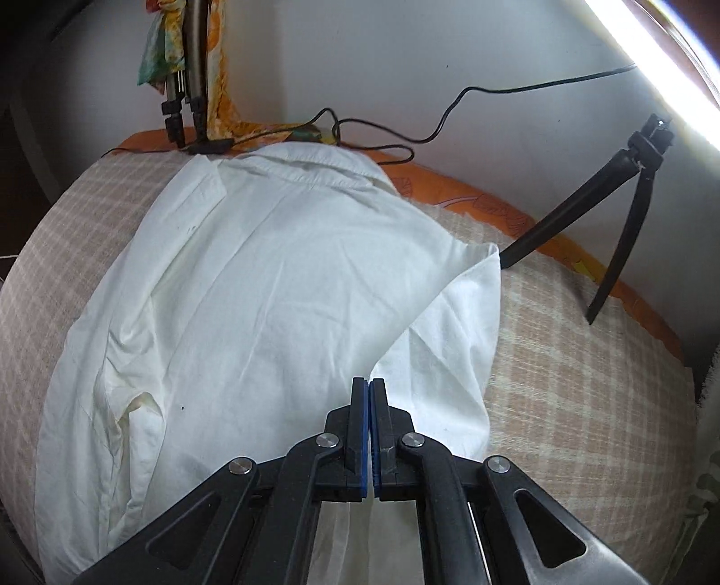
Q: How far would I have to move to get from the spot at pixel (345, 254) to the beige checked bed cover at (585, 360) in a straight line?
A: 8.9 inches.
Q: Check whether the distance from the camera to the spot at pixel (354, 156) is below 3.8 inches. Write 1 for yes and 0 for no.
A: 0
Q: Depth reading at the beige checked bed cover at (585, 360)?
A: 7.2 inches.
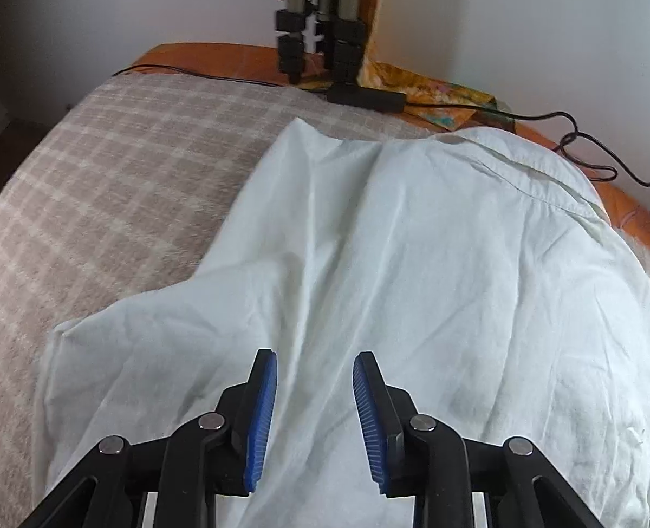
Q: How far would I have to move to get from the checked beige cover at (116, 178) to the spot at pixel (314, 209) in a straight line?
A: 6.7 inches.
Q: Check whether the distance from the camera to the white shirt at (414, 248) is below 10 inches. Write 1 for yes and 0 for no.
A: 1
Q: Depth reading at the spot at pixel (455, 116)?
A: 10.1 inches.
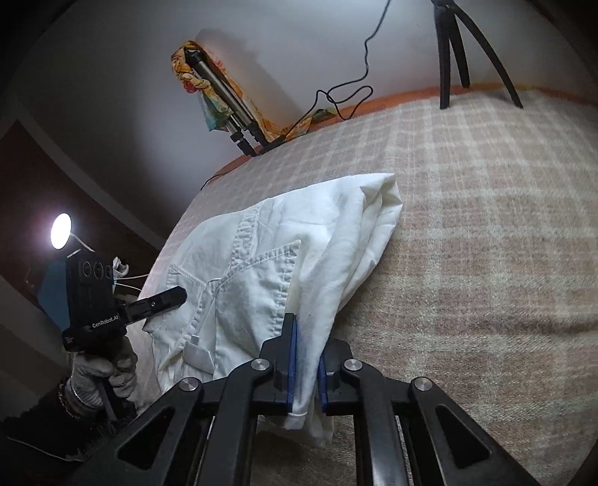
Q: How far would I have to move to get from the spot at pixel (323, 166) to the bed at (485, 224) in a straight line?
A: 8.1 inches.
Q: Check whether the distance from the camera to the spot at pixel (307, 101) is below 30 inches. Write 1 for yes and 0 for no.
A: 1
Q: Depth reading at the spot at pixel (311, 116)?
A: 15.5 inches.
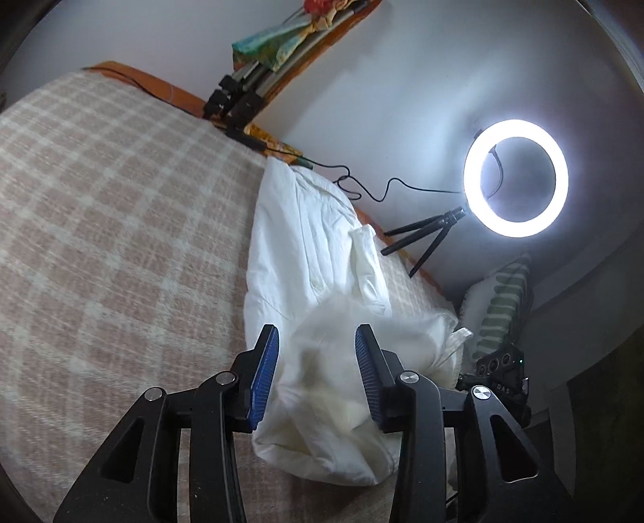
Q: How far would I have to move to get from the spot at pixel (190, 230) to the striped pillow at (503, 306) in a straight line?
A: 34.7 inches.
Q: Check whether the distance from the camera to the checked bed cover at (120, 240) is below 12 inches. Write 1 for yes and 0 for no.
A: 1
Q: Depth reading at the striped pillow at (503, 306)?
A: 25.5 inches.
